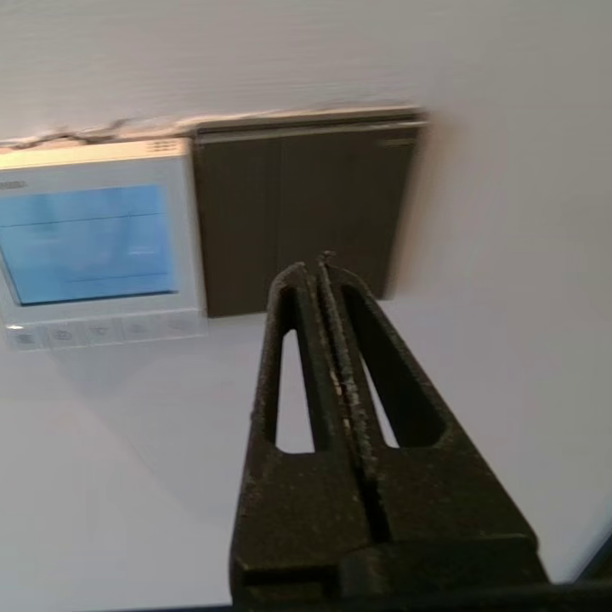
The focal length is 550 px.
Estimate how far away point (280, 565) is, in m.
0.07
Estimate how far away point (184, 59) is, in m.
0.20
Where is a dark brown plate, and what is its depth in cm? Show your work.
Pixel: (304, 212)
Endpoints: (199, 224), (401, 206)
Apparent span = sqrt((401 - 199)^2 + (224 - 206)^2) = 203 px
True span: about 8.9 cm
Depth = focal length * true span / apparent span = 550 * 8.9 / 203 = 24.1 cm
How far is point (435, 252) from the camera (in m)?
0.27
